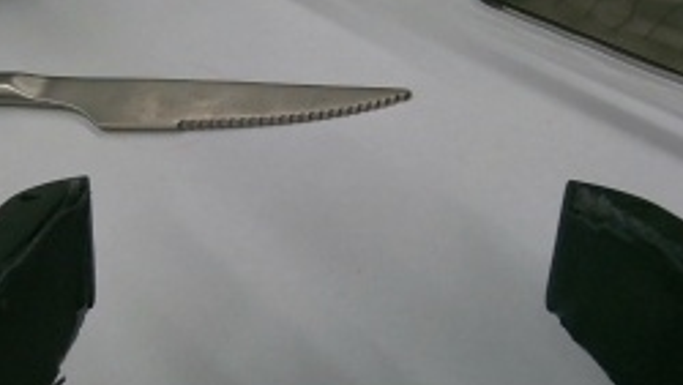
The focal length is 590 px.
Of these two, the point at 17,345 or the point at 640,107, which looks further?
the point at 640,107

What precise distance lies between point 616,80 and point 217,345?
14.3 centimetres

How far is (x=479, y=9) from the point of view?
212mm

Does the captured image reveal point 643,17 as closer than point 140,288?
No

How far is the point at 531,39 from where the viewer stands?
0.203 meters

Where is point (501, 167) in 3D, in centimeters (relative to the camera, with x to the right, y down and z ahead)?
(4.3, -0.7, 17.1)

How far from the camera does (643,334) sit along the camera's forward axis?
83mm

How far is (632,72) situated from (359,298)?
0.380 feet

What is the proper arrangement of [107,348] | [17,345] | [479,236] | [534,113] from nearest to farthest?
[17,345], [107,348], [479,236], [534,113]

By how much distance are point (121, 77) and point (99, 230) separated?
0.061 metres

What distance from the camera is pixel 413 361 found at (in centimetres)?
13.7

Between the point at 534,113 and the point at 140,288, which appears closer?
the point at 140,288

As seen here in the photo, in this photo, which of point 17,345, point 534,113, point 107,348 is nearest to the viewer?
point 17,345

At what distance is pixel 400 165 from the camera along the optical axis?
17.1cm

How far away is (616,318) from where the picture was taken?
87 millimetres

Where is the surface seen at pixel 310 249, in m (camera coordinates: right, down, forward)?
(-0.009, 0.015, 0.154)

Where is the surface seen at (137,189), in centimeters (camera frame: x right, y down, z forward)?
(-5.8, -0.1, 16.3)

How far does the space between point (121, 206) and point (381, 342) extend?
79 millimetres

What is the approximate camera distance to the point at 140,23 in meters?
0.207

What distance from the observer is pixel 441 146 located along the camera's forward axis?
0.175 metres

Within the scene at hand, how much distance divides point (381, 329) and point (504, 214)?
0.046 metres

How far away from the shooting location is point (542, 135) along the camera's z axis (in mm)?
178
